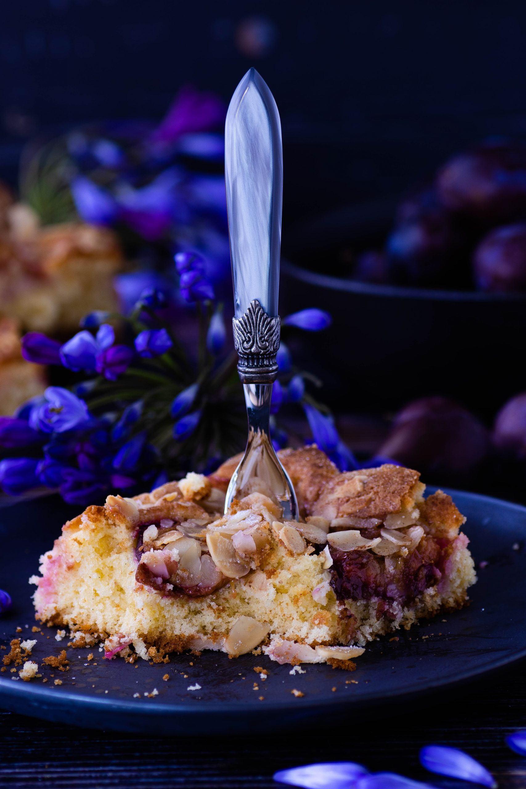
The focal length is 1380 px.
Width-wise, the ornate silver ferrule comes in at 1.3 centimeters.
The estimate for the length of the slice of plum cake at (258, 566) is 12.4 centimeters.
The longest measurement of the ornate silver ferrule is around 2.4 centimeters.
